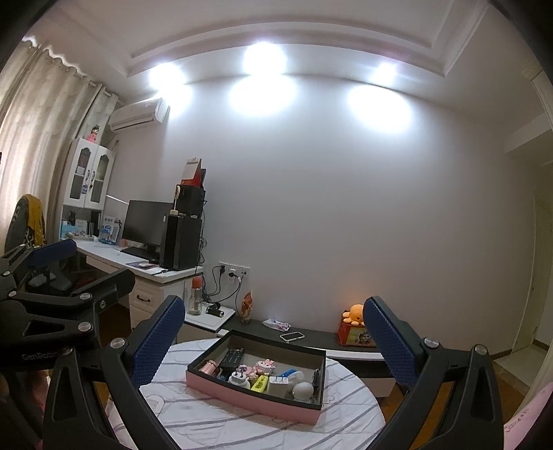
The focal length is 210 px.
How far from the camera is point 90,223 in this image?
5.631ft

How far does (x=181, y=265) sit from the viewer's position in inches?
51.87

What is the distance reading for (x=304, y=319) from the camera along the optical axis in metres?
1.460

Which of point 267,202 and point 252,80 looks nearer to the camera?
point 267,202

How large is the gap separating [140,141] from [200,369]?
7.543ft

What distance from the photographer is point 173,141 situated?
1743mm

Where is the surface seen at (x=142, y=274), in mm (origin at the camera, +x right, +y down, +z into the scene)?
(-800, 283, 1068)

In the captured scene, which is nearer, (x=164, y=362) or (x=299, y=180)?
(x=164, y=362)

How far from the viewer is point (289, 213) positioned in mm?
1533

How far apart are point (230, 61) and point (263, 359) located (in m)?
2.175

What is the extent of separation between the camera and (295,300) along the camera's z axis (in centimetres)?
148.0

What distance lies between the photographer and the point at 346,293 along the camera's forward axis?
4.707 feet

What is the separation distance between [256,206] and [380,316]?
1.503 metres

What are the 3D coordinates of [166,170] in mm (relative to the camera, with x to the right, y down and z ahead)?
(-991, -510, 1721)

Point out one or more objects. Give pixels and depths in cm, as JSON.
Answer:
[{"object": "white ball", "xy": [304, 390], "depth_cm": 34.2}, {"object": "black remote", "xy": [233, 356], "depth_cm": 44.3}, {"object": "striped cloth", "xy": [214, 411], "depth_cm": 27.2}]

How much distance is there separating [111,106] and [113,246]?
179.9 centimetres

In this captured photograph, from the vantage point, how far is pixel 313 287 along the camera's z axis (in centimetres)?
147.0

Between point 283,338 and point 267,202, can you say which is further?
point 267,202
